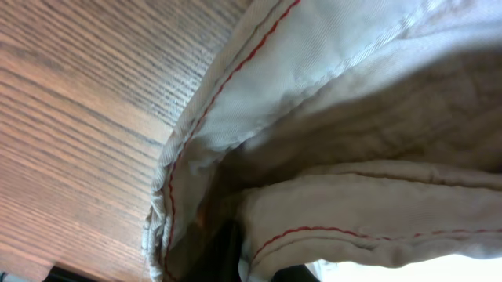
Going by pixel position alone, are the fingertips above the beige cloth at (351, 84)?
no
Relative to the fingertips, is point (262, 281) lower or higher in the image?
lower
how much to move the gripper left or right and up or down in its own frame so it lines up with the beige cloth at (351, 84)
right: 3.9 centimeters, then up: 4.9 centimeters
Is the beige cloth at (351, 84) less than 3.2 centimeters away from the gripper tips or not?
no
